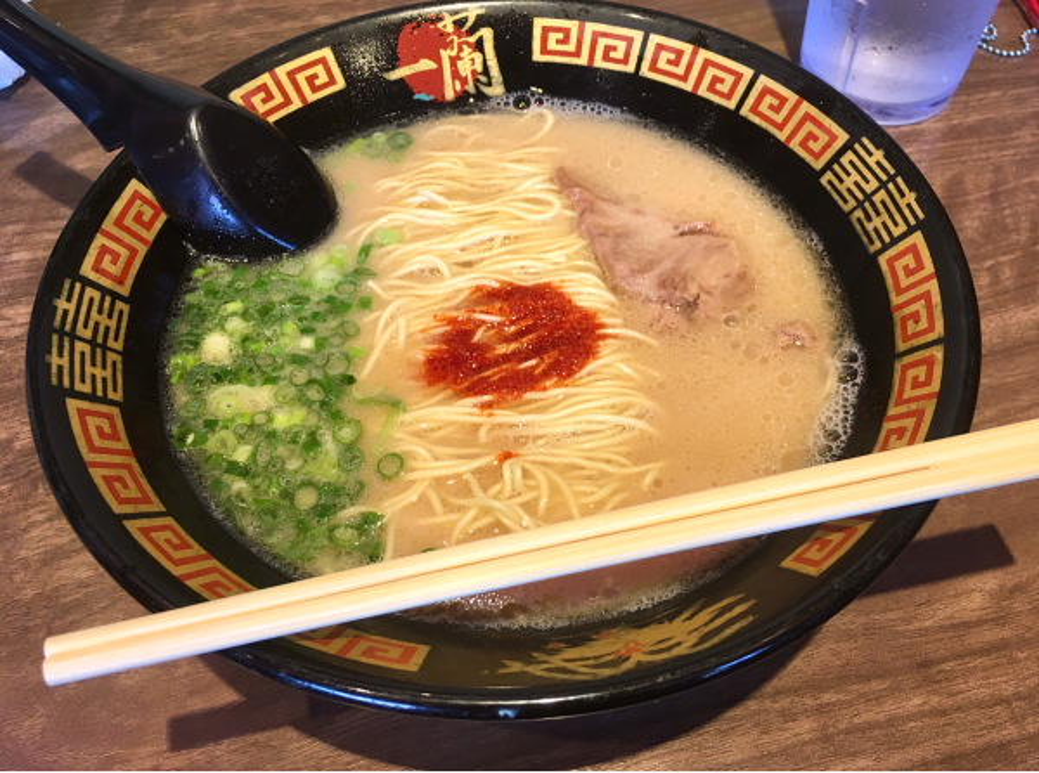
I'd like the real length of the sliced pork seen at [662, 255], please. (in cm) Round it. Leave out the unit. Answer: 5
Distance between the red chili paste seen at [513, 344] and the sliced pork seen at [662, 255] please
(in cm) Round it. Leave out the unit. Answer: 4
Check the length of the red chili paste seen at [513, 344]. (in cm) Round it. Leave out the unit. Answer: 4
